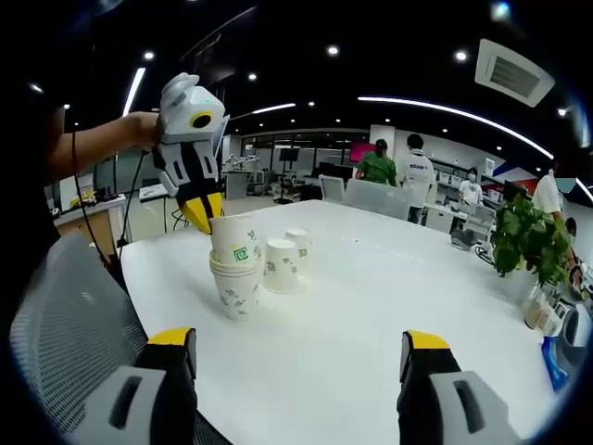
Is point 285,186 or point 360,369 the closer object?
point 360,369

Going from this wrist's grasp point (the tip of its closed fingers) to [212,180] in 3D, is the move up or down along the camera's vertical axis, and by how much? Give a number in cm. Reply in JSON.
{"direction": "up", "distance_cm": 13.2}

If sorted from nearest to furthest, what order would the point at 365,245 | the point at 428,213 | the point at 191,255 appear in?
the point at 191,255 < the point at 365,245 < the point at 428,213

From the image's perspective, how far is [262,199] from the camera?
4.90m

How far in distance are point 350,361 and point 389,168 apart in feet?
7.96

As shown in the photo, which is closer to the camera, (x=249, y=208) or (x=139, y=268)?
(x=139, y=268)

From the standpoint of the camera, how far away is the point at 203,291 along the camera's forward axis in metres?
0.32

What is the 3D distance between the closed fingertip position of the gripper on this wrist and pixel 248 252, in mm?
131

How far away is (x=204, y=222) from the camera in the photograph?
0.700 ft

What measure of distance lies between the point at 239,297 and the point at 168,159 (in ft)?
0.66

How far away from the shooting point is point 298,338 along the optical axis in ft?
0.81

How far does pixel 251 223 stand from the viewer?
234 millimetres

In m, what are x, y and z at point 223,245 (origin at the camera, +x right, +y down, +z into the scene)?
(-0.087, 0.007, 0.221)

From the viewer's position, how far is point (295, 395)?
0.533 feet

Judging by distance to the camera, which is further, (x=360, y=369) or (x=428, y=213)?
(x=428, y=213)

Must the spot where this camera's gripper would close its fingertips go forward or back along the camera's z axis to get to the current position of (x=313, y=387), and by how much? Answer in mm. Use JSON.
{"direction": "forward", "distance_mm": 45}

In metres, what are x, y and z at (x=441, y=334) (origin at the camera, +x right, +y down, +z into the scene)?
(0.250, 0.164, 0.238)

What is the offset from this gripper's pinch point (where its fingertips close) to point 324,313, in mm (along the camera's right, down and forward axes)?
(35, 66, 173)

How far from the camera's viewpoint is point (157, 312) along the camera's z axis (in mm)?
243

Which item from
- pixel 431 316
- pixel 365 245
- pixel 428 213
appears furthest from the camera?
pixel 428 213

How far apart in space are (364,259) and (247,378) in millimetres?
424

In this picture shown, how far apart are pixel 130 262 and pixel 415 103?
412.0cm

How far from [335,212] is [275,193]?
4.07m

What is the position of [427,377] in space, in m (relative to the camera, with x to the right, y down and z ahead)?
(0.053, 0.056, 0.050)

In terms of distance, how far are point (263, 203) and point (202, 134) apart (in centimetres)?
435.7

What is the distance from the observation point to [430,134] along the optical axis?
3.56m

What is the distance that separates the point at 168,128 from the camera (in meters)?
0.16
